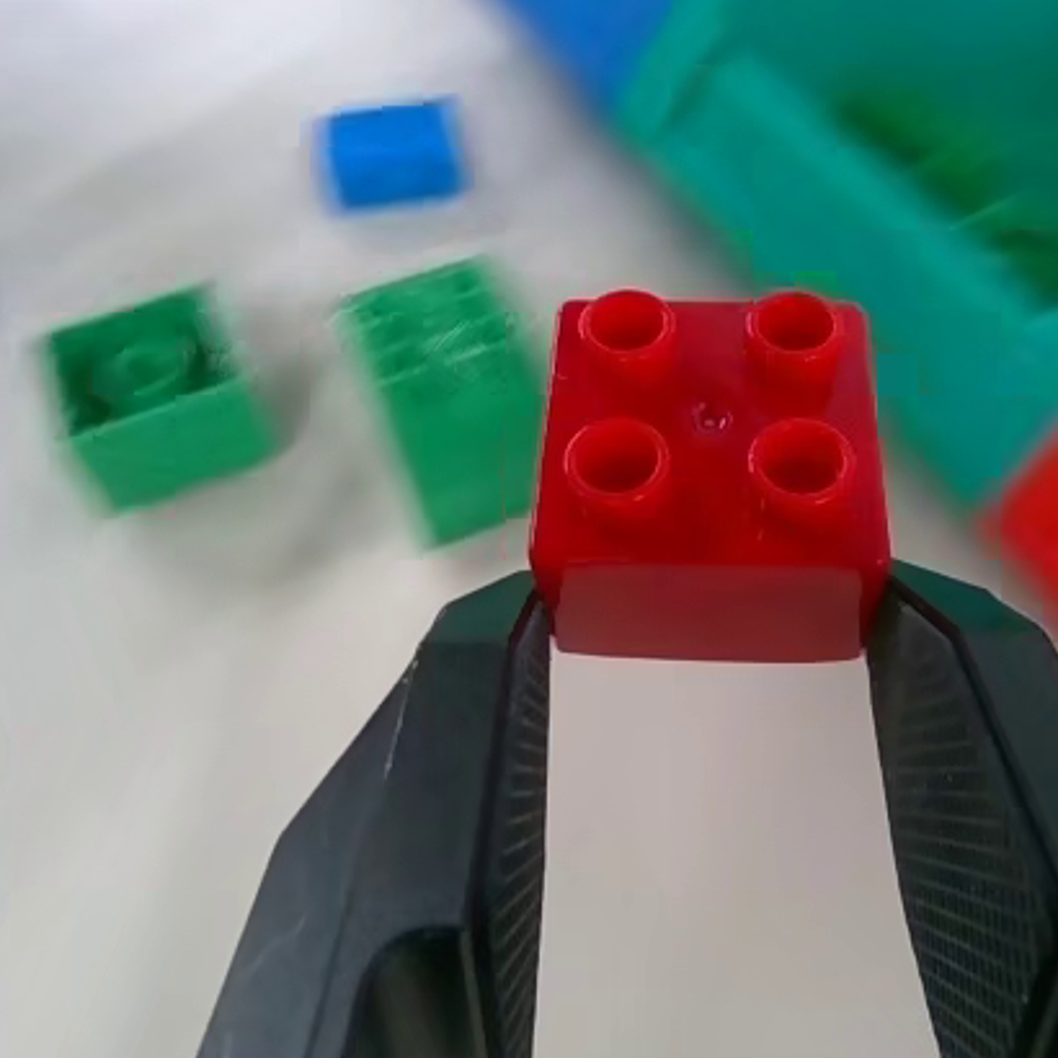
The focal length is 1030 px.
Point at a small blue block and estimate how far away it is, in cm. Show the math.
Location: (388, 156)
Endpoints: (324, 165), (454, 146)
Span in the image = sqrt((454 - 324)^2 + (165 - 146)^2) = 131 px
Physical span ≈ 3.1 cm
Depth = focal length * physical span / span in the image = 1030 * 3.1 / 131 = 24.4 cm
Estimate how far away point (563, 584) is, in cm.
9.4
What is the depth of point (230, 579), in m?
0.18
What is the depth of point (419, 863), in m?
0.06
